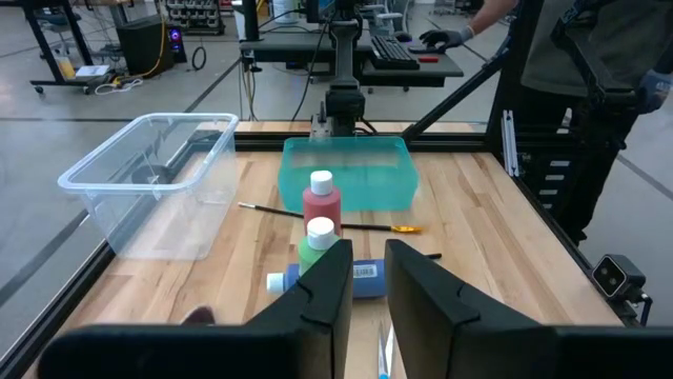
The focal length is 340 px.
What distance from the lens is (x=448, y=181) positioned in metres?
0.716

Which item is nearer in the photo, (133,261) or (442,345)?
(442,345)

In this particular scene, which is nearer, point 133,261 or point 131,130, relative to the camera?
point 133,261

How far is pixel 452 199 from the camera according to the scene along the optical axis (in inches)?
26.07

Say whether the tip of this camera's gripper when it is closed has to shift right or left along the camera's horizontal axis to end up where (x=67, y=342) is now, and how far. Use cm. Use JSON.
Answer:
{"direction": "left", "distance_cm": 3.8}

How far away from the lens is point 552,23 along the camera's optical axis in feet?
2.193

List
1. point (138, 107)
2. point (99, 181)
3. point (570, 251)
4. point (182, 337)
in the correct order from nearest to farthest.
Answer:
point (182, 337)
point (99, 181)
point (570, 251)
point (138, 107)

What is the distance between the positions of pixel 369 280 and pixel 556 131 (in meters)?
0.676

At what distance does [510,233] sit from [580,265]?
109mm

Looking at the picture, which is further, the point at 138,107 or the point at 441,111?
the point at 138,107

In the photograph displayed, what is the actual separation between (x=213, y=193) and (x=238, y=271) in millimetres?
133

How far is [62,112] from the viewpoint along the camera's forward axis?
3.287 m

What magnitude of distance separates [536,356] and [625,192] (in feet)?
8.878

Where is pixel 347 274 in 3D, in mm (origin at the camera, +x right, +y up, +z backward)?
(2, -19, -81)

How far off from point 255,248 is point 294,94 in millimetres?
3192

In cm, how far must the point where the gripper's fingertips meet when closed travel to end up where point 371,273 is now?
34.9

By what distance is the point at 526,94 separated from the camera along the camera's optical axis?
2.484 feet

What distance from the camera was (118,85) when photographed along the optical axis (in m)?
3.894

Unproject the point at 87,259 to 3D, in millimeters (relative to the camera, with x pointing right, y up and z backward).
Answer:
(-376, -99, -504)

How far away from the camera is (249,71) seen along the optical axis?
1285mm

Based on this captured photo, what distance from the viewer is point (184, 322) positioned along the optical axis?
1.412 ft

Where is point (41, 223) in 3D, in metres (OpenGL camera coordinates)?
(-1.707, -0.175, -1.931)

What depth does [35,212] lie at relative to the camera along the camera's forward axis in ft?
6.631

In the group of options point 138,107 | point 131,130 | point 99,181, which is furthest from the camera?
point 138,107

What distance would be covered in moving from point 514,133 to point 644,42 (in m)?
0.291

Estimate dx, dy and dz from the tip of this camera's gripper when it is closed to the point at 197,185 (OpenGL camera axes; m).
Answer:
(-0.198, 0.029, -0.340)

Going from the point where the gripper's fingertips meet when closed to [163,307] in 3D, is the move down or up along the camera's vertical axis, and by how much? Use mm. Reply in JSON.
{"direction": "down", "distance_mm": 135}
